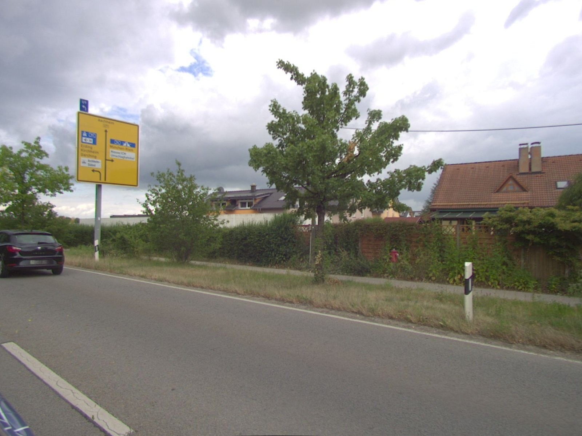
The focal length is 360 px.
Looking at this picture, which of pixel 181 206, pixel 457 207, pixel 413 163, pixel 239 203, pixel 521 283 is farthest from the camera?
pixel 239 203

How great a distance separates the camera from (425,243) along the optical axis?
1361 centimetres

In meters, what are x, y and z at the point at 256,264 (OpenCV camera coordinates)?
(-1.68, 2.22, 17.86)

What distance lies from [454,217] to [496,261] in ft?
50.4

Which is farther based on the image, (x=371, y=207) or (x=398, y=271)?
(x=398, y=271)

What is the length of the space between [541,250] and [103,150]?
65.8 ft

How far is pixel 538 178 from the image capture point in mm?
29139

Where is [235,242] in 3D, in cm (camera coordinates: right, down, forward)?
(-287, 123, 1876)

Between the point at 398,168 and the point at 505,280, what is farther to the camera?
the point at 505,280

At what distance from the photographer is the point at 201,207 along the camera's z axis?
14.4 m

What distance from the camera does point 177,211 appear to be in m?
13.3

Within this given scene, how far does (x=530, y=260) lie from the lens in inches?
450

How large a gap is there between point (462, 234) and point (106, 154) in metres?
17.7

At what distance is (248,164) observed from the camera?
31.0ft

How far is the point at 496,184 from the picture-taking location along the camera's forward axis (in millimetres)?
30195

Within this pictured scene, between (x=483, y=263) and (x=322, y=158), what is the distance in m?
7.49

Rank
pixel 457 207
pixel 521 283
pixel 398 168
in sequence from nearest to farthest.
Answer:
1. pixel 398 168
2. pixel 521 283
3. pixel 457 207

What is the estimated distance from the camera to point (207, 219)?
47.2 ft

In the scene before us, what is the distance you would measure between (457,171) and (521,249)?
24.2m

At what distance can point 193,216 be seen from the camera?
48.6ft

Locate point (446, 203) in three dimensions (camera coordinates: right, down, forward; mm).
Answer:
(12550, -1118, 29699)

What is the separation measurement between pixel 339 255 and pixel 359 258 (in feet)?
3.70

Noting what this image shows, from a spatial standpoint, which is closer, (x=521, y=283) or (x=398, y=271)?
(x=521, y=283)
